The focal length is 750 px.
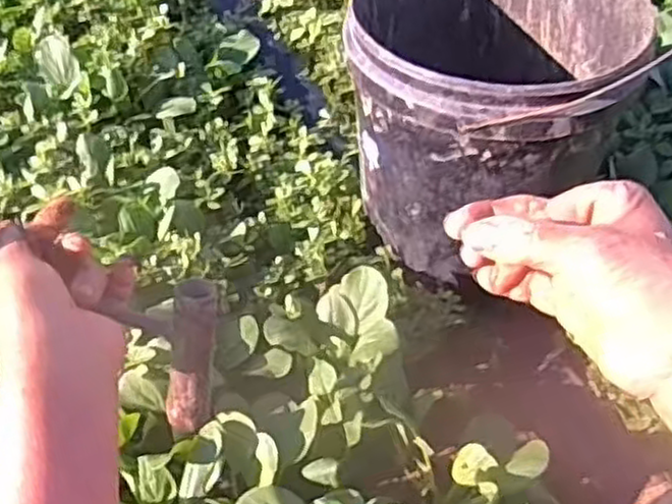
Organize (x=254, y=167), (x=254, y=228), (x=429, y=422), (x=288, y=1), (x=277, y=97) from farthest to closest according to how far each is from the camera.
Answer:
(x=288, y=1)
(x=277, y=97)
(x=254, y=167)
(x=254, y=228)
(x=429, y=422)

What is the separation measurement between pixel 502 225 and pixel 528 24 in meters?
0.770

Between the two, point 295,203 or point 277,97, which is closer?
point 295,203

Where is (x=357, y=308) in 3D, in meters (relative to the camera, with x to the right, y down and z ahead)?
(0.025, 0.066, 0.885)

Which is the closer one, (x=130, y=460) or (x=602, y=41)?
(x=130, y=460)

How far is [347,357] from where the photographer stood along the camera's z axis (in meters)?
0.869

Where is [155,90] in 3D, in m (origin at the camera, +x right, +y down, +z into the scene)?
(-0.284, -0.254, 1.170)

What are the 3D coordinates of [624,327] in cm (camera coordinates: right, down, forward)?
(12.2, 3.2, 32.1)

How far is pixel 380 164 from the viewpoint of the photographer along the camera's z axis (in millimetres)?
904

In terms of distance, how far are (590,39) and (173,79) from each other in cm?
62.9

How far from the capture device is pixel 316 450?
79.1cm

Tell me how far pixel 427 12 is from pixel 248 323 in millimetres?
462

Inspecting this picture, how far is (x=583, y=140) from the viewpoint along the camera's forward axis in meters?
0.811

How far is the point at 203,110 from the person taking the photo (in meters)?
1.175

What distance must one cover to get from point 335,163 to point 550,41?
33.7 cm

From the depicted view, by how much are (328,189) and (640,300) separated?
2.534 ft

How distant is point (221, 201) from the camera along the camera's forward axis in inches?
39.72

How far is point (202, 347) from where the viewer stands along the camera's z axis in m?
0.440

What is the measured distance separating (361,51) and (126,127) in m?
0.443

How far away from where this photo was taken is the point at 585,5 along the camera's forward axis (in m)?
0.944

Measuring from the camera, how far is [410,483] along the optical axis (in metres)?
0.839

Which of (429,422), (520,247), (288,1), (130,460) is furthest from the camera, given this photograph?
(288,1)

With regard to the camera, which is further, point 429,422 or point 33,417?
point 429,422
